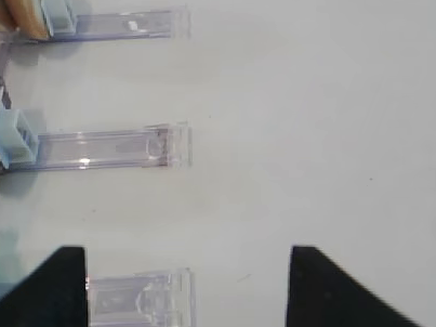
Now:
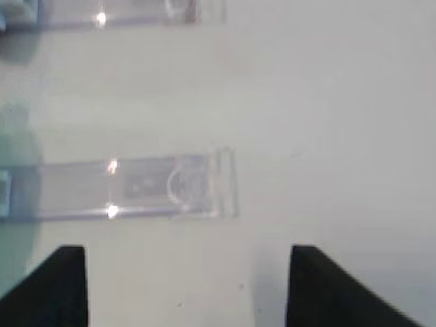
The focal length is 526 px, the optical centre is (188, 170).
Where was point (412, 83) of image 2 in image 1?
[343, 223]
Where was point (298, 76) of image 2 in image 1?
[250, 213]
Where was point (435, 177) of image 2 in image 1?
hidden
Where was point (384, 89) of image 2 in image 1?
[321, 226]
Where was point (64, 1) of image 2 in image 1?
[60, 149]
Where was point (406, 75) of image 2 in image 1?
[338, 216]
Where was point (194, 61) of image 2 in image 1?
[164, 198]
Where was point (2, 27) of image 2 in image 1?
[6, 166]
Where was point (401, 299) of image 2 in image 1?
out of view
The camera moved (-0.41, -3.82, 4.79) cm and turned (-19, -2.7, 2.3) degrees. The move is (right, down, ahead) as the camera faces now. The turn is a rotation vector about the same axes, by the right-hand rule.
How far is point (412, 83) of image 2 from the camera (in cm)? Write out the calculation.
Match in image 1: (343, 223)
Lens distortion: small
Without the rotation = (343, 223) rotated by (19, 2.7, -2.3) degrees = (373, 38)
Parallax in y = 38 − 83 = -45 px
Pixels from centre = 38 − 170 = -132 px
Depth = (focal length × move down − pixels from centre × move ahead) / parallax = (526 × (-3.82) − (-132) × 4.79) / (-45) = (-2009.32 − (-632.28)) / (-45) = -1377.04 / (-45) = 30.6 cm
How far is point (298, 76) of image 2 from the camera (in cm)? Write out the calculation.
Match in image 1: (250, 213)
Lens distortion: small
Without the rotation = (250, 213) rotated by (19, 2.7, -2.3) degrees = (276, 32)
Parallax in y = 32 − 76 = -44 px
Pixels from centre = 32 − 170 = -138 px
Depth = (focal length × move down − pixels from centre × move ahead) / parallax = (526 × (-3.82) − (-138) × 4.79) / (-44) = (-2009.32 − (-661.02)) / (-44) = -1348.3 / (-44) = 30.6 cm
